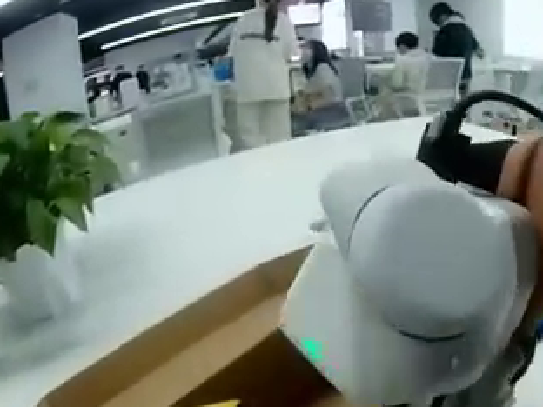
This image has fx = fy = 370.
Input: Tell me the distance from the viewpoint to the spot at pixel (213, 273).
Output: Approximately 0.514 m.
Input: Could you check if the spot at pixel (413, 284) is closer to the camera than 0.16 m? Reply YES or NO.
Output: YES
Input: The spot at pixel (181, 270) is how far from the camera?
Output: Somewhere near 0.541 m.
